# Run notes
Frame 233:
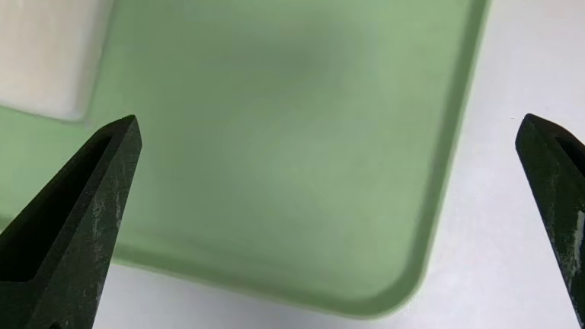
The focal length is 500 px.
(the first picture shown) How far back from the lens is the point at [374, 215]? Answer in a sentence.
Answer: That's 27.5cm.
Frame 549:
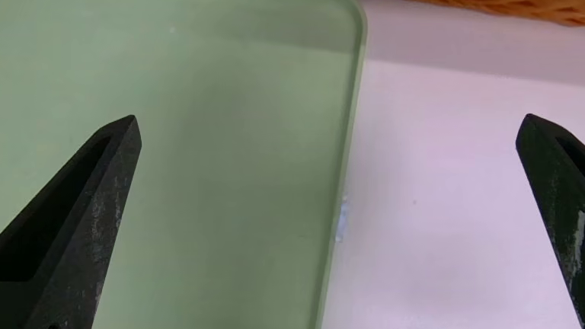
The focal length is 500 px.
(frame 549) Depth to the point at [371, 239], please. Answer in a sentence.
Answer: It's 27.9cm away.
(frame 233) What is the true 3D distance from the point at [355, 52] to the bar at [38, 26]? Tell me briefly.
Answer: Approximately 16.5cm.
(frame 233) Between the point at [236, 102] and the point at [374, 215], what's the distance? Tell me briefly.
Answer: About 9.8cm, straight-line.
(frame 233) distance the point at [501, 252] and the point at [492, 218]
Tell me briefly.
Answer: Somewhere around 2.0cm.
